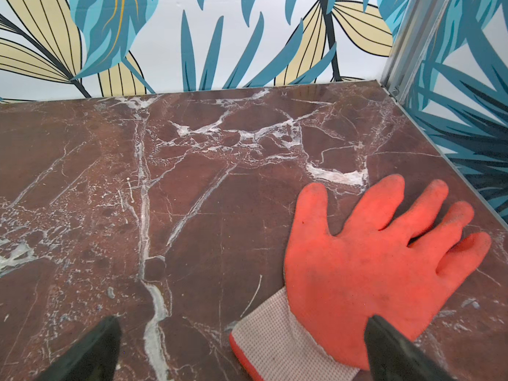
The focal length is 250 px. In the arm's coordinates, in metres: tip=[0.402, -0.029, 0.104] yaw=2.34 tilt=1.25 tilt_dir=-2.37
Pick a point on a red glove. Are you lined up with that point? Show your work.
Red glove: at (357, 275)
Where the gripper would land, going straight down: (244, 378)
Error right in the picture ≈ 0.087 m
Error up in the picture ≈ 0.059 m
Picture right, in the arm's axes = (cos(yaw), sin(yaw)) = (cos(2.34), sin(2.34)) = (-0.696, 0.718)
Picture up, in the arm's axes = (-sin(yaw), cos(yaw)) = (-0.718, -0.696)
Move = error right × picture right + error up × picture up = 0.087 × (-0.696, 0.718) + 0.059 × (-0.718, -0.696) = (-0.103, 0.021) m
Goal = tip + move = (0.402, -0.029) + (-0.103, 0.021) = (0.299, -0.008) m
Distance to move = √((-0.103)² + 0.021²) = 0.105 m
Lined up (within 0.02 m)? 0.105 ≥ 0.02, so no
